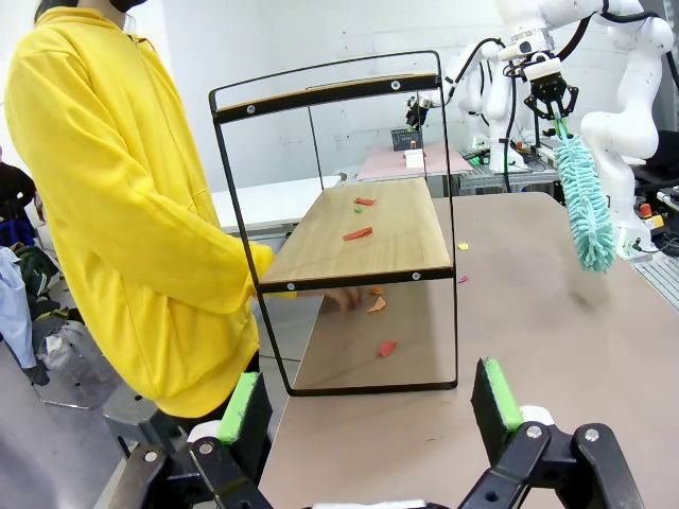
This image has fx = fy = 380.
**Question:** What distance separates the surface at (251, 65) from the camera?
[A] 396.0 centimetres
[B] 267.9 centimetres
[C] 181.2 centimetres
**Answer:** [B]

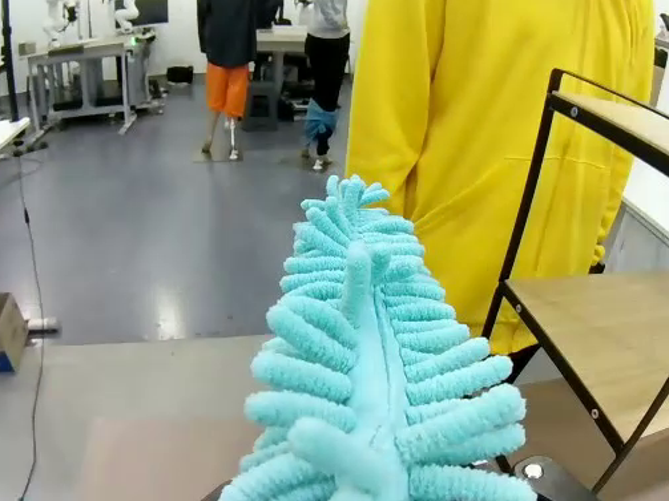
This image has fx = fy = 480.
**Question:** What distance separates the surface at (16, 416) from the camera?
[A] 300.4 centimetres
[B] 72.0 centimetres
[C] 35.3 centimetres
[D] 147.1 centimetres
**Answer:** [D]

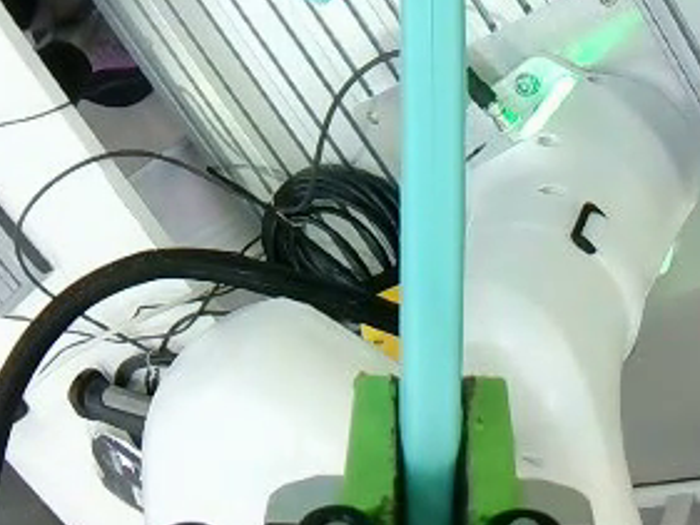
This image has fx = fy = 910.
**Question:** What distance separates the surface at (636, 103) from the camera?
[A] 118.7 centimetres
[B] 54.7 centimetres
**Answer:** [B]

